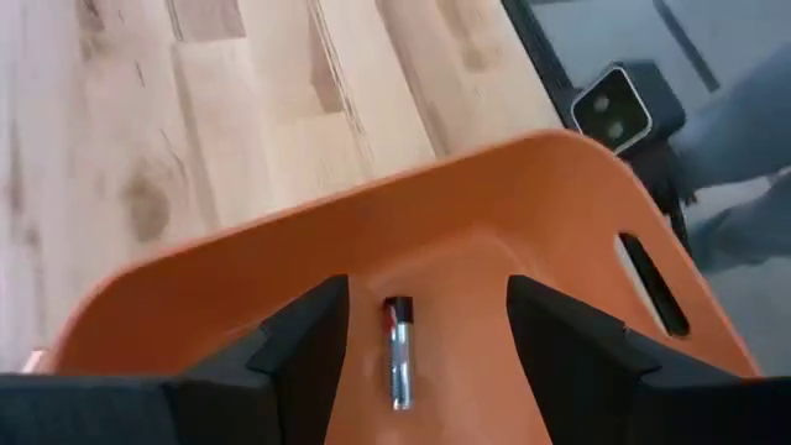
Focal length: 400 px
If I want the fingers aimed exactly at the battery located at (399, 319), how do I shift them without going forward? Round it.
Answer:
1 cm to the left and 5 cm down.
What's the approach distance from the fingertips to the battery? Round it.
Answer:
7 cm.
